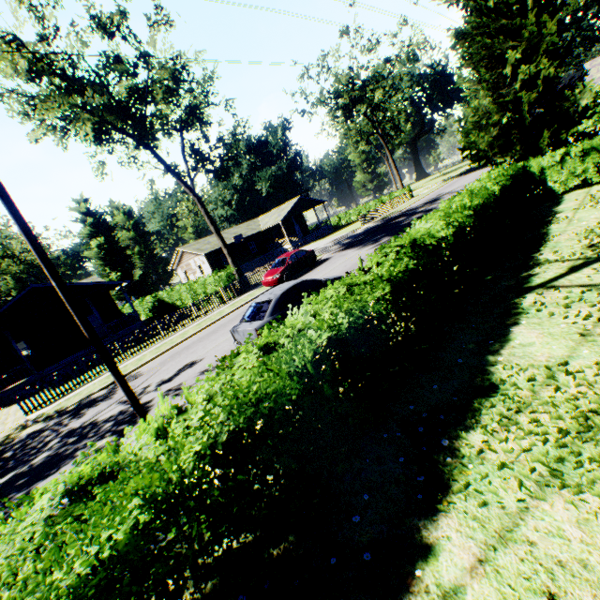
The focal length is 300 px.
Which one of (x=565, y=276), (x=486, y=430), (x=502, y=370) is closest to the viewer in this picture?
(x=486, y=430)

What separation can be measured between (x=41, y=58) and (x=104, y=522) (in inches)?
1043

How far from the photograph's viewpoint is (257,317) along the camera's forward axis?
9.19m

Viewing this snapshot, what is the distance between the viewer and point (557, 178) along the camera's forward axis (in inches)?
503

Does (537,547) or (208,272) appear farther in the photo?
(208,272)

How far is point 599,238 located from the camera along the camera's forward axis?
303 inches

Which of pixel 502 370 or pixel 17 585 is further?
pixel 502 370

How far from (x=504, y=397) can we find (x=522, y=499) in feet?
4.91

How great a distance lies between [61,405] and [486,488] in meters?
16.9

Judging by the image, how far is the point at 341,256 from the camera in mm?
21438

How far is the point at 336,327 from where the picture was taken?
4.17 meters

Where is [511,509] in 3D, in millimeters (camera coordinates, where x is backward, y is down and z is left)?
(-2977, 2079, -2098)

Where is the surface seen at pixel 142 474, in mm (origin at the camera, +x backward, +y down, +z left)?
(-2490, 1451, 1303)

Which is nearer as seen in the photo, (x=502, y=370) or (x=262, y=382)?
(x=262, y=382)

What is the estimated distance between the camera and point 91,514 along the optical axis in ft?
7.39

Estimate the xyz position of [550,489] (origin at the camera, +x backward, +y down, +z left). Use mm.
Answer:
(-2994, 1895, -2503)

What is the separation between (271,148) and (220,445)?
62737 mm

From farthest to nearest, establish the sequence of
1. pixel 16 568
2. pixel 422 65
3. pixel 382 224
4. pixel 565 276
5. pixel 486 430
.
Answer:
pixel 422 65
pixel 382 224
pixel 565 276
pixel 486 430
pixel 16 568

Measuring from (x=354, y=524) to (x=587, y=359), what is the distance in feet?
13.1

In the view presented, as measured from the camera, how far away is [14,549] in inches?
89.5

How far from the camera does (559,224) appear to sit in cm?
978

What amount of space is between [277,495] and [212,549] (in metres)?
0.74

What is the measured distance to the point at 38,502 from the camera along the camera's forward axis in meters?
2.74
